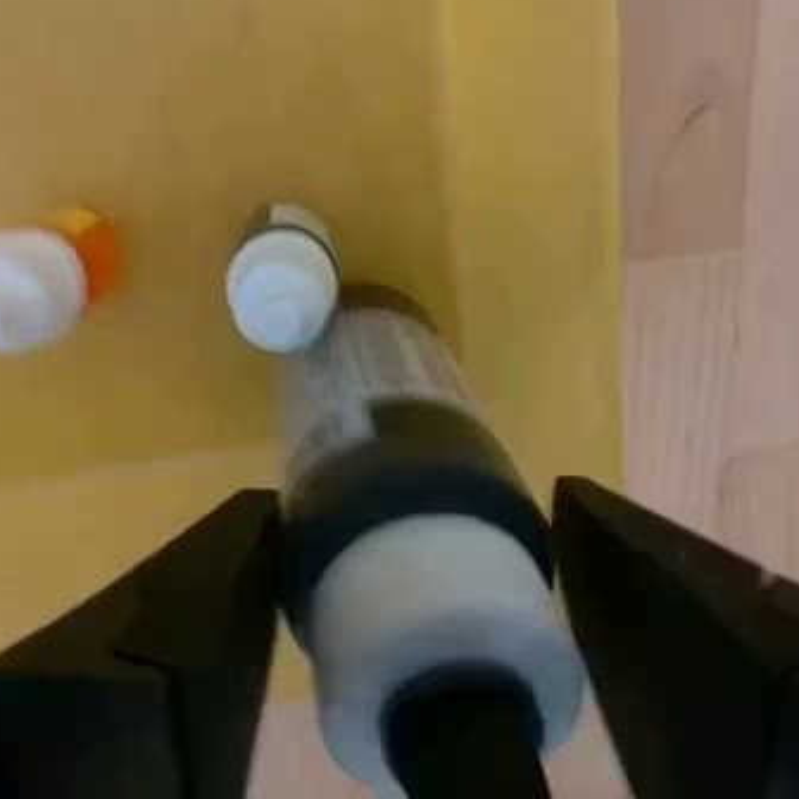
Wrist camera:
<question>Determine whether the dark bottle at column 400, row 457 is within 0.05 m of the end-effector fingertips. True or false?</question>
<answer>True</answer>
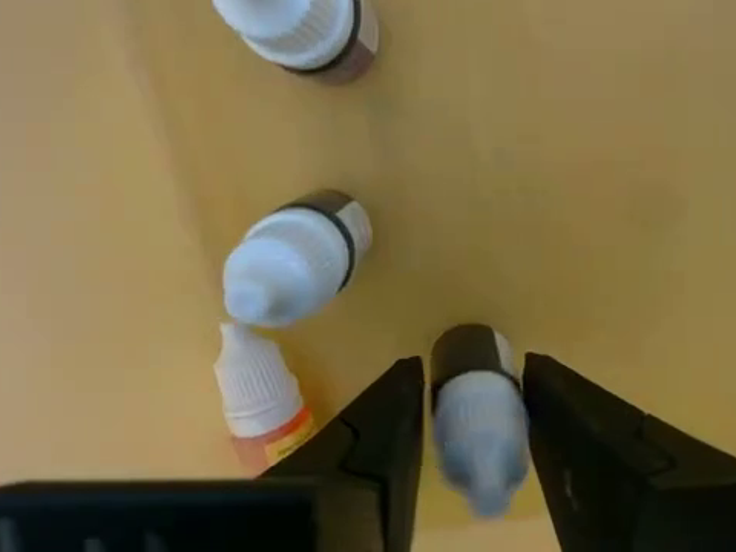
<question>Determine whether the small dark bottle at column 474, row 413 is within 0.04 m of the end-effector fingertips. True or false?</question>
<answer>True</answer>
